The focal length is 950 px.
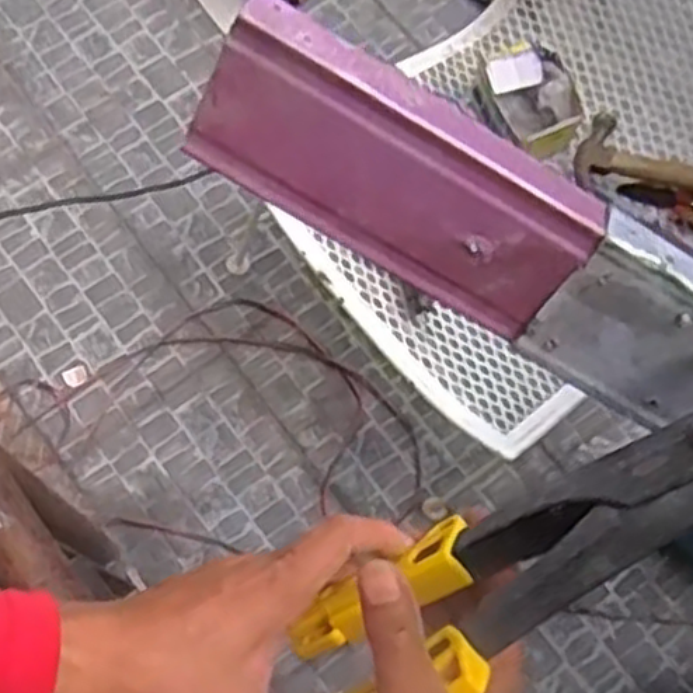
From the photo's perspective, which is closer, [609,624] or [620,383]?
[620,383]

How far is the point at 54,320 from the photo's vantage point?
155.2cm

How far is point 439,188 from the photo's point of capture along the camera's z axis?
1.373 feet

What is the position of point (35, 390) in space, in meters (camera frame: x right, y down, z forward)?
(-0.501, 0.071, 1.505)

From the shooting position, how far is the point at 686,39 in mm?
1227

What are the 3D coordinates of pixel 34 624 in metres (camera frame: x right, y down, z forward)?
(-0.124, 0.110, 0.367)

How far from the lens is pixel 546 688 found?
1.444m

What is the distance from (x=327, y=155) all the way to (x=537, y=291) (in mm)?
114

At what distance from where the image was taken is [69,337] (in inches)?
60.61

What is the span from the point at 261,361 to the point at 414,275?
109.5 centimetres

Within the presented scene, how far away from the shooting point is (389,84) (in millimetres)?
412

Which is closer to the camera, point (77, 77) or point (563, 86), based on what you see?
point (563, 86)

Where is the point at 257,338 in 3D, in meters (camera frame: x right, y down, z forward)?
(-0.147, -0.012, 1.548)

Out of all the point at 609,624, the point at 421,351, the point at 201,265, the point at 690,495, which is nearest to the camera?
the point at 690,495

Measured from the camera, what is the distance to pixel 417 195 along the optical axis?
0.422 metres

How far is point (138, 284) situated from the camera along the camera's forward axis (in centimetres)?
159.0

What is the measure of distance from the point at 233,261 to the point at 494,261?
118.7cm

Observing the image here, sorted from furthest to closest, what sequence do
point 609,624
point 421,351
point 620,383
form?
point 609,624 → point 421,351 → point 620,383

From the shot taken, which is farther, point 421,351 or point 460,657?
point 421,351

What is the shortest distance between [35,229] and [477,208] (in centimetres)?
132.1

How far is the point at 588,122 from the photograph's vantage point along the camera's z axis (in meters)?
1.303

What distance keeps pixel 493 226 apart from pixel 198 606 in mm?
208

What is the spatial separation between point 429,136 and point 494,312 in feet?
0.298
